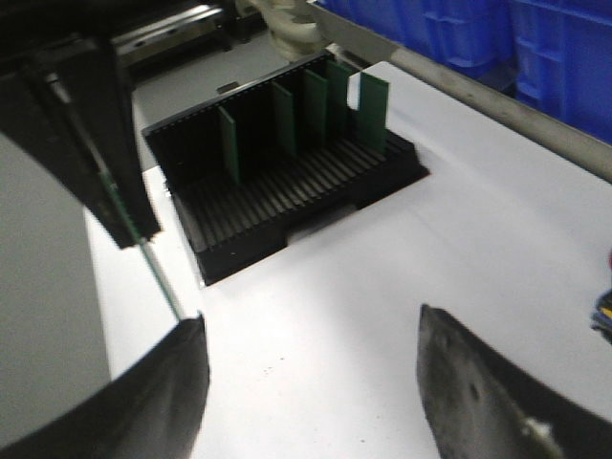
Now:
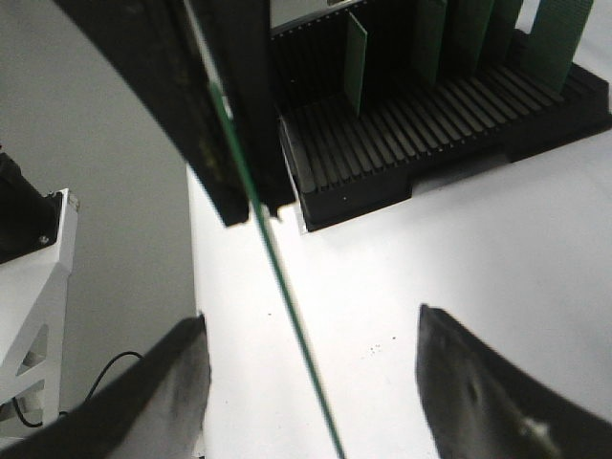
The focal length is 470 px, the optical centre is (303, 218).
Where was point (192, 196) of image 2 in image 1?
[97, 273]
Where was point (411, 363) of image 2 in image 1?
[296, 375]
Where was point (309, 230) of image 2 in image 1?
[206, 285]
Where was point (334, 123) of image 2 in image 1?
[219, 194]
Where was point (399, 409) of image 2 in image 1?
[289, 413]
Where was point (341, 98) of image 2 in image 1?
[224, 173]
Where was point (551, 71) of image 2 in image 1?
[375, 139]
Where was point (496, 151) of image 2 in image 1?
[346, 202]
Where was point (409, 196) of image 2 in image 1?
[285, 245]
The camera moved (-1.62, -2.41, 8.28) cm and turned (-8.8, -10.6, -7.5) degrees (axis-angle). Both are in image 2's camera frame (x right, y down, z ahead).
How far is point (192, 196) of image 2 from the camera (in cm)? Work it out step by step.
In image 1: (97, 273)
Lens distortion: small
Corrected for the turn = (97, 273) rotated by (8.8, 10.6, 7.5) degrees = (194, 179)
Parallax in y = 179 - 196 = -17 px
Pixels from centre = 179 - 218 = -39 px
Depth = (focal length * move down - pixels from centre * move ahead) / parallax = (470 * (-2.41) - (-39) * 8.28) / (-17) = (-1132.7 - (-322.92)) / (-17) = -809.78 / (-17) = 47.6 cm
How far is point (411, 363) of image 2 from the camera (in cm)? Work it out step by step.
In image 1: (296, 375)
Lens distortion: small
Corrected for the turn = (296, 375) rotated by (8.8, 10.6, 7.5) degrees = (367, 303)
Parallax in y = 303 - 363 = -60 px
Pixels from centre = 303 - 218 = 85 px
Depth = (focal length * move down - pixels from centre * move ahead) / parallax = (470 * (-2.41) - 85 * 8.28) / (-60) = (-1132.7 - 703.8) / (-60) = -1836.5 / (-60) = 30.6 cm
